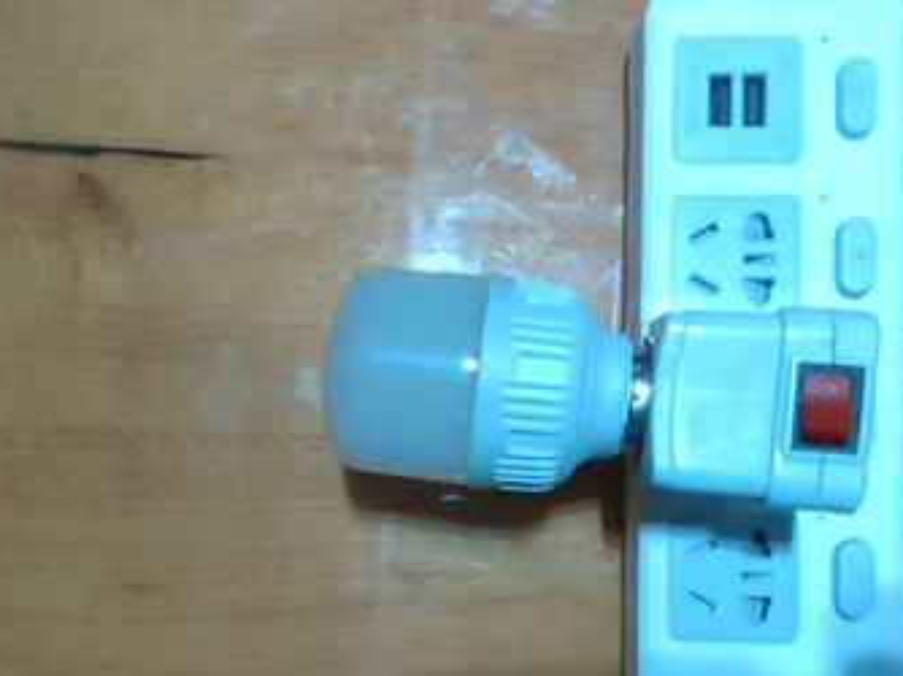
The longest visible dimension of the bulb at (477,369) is 0.069 m.
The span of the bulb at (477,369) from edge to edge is 0.046 m.
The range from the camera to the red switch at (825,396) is 0.255 m.
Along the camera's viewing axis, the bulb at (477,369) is 0.264 m out.
